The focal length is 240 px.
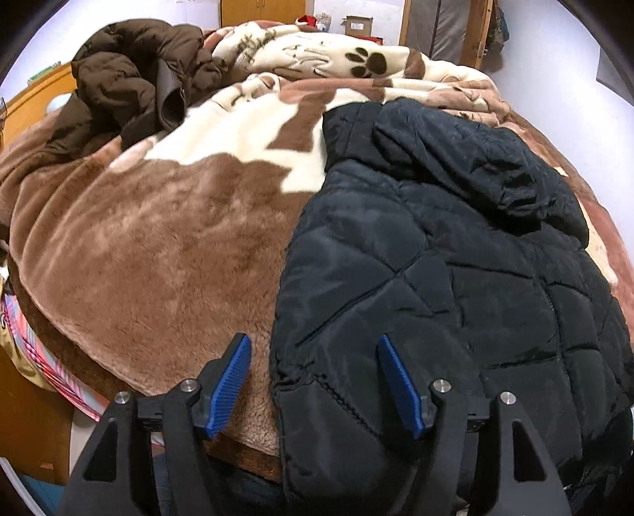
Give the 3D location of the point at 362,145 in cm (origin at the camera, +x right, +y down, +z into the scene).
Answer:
(6.0, -15.5, 26.5)

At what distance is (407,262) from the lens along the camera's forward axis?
143 mm

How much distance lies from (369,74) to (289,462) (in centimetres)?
81.2

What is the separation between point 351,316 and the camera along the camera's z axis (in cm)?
11.1

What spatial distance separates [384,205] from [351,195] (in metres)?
0.027

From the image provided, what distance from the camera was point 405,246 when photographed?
0.152 metres

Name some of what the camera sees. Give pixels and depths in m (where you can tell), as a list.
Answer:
- black quilted puffer jacket (447,278): 0.154 m
- cardboard box (358,23)
- crumpled brown puffer coat (134,83)

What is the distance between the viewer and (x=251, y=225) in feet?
0.725

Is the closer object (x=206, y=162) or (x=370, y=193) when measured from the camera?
(x=370, y=193)

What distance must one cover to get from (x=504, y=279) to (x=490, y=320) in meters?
0.054

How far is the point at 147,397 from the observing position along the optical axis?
6.6cm

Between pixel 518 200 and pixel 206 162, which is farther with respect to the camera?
pixel 206 162

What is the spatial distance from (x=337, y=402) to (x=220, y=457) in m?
0.094

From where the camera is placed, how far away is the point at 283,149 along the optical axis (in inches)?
12.67

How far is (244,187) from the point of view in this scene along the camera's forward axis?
0.265m

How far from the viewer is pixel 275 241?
205 millimetres

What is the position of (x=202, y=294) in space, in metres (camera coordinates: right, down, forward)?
(-0.080, 0.016, 0.163)

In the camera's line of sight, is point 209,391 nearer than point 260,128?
Yes
